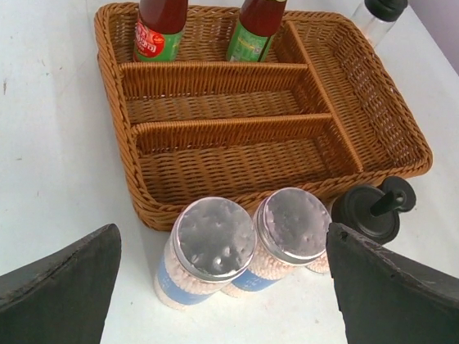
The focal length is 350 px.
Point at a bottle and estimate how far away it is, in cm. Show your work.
Pixel: (262, 11)
Edges: (238, 20), (275, 32)
Apparent size = sqrt((275 - 238)^2 + (32 - 20)^2) = 39 px
Actual size ≈ 4.8 cm
Distance from the camera = focal length * actual size / apparent size = 350 * 4.8 / 39 = 43.1 cm
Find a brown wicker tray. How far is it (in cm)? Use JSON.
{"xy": [238, 129], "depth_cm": 41.3}
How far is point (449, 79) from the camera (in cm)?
67.9
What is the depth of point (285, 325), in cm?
37.5
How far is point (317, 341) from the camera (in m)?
0.377
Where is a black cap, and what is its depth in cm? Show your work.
Pixel: (384, 8)
Edges: (366, 7), (405, 7)
Apparent size = 405 - 366 = 39 px
Actual size ≈ 6.0 cm
Distance from the camera = focal length * actual size / apparent size = 350 * 6.0 / 39 = 53.8 cm
